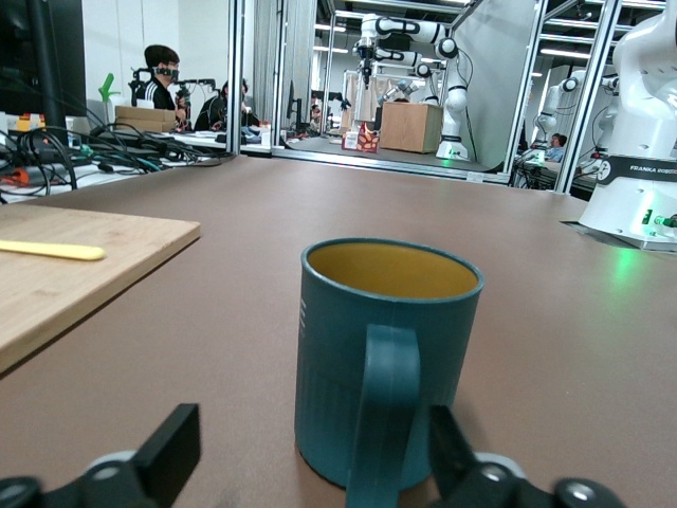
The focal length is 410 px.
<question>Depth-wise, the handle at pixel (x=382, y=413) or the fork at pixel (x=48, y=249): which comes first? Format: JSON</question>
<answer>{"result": "handle"}</answer>
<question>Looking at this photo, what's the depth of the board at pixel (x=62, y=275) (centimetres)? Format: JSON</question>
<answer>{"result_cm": 32.1}</answer>
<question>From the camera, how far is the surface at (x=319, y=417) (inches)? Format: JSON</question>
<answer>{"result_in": 6.9}</answer>
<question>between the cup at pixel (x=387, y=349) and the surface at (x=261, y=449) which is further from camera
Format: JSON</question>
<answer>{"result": "surface at (x=261, y=449)"}</answer>
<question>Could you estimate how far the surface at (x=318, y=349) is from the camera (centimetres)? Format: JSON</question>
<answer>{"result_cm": 16.6}</answer>
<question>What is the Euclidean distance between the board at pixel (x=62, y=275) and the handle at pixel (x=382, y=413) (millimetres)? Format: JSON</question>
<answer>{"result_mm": 301}</answer>
